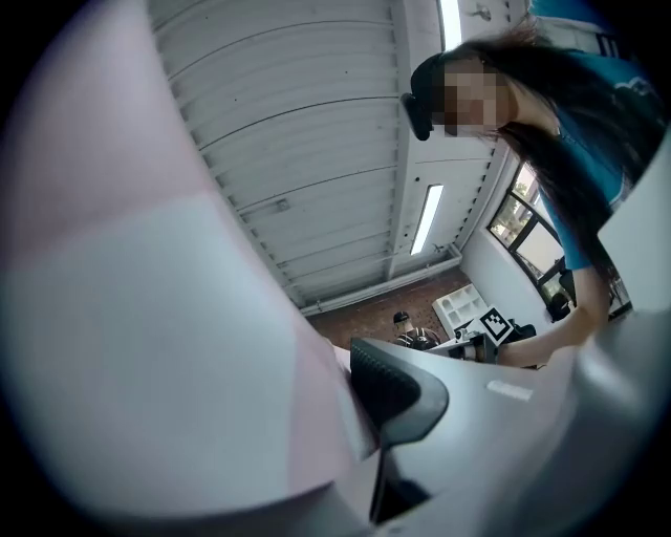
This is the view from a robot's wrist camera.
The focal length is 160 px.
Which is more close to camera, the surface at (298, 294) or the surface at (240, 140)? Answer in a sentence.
Of the surface at (298, 294) and the surface at (240, 140), nearest the camera position is the surface at (240, 140).
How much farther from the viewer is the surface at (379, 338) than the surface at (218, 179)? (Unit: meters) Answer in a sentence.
How much farther the surface at (379, 338) is than the surface at (218, 179) from the camera: 1.60 meters.
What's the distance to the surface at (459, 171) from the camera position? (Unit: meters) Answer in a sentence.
The surface at (459, 171) appears at a camera distance of 1.75 meters.
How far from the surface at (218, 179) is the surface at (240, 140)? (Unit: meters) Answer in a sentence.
The distance of the surface at (240, 140) from the surface at (218, 179) is about 0.44 meters.
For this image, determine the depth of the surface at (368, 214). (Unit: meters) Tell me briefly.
The depth of the surface at (368, 214) is 2.03 meters.
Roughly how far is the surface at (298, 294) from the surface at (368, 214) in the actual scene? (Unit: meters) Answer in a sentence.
The real-world distance between the surface at (298, 294) and the surface at (368, 214) is approximately 2.01 meters.
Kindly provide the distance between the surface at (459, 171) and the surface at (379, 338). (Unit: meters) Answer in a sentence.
The 3D distance between the surface at (459, 171) and the surface at (379, 338) comes to 3.10 meters.
